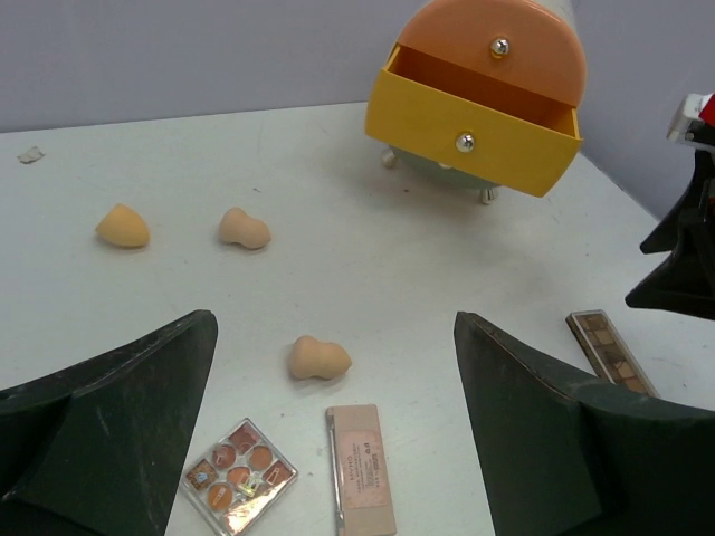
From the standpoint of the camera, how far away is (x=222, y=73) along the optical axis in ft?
1.976

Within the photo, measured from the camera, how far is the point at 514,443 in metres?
0.097

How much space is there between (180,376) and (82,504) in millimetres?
44

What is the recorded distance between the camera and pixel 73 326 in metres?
0.399

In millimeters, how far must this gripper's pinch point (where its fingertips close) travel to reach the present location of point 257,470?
258

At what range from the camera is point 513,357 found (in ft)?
0.326

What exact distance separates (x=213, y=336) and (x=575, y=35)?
0.490 m

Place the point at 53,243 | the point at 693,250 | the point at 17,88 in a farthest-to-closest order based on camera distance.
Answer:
the point at 17,88 > the point at 53,243 > the point at 693,250

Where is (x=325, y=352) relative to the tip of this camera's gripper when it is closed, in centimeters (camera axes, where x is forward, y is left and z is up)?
(24.9, 1.6, -5.6)

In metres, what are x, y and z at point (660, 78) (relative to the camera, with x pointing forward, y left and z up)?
(0.703, -0.506, 0.314)

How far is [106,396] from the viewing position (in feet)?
0.279

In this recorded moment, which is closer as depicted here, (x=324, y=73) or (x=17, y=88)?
(x=17, y=88)

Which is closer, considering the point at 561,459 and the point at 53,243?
the point at 561,459

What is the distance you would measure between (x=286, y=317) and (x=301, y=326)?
0.018 metres

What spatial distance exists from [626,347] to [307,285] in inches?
14.76

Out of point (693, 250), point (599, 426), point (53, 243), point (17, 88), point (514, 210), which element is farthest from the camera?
point (514, 210)

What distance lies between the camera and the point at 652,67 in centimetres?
70.9

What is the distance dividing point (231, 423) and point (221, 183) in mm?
307

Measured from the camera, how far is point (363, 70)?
700mm

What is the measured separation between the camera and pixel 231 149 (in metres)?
0.598

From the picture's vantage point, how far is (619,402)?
0.237 ft

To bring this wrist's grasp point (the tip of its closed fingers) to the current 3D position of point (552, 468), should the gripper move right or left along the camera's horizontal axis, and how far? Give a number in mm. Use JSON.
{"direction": "right", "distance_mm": 42}

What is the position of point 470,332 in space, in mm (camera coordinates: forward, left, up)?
(132, -37, -18)

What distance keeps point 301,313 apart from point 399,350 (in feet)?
0.356

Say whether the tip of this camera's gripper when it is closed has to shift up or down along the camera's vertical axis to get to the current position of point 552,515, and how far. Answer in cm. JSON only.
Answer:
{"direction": "down", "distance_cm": 2.8}

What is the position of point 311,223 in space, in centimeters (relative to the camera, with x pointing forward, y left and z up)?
(54.0, 4.7, 5.9)

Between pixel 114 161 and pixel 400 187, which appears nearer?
pixel 114 161
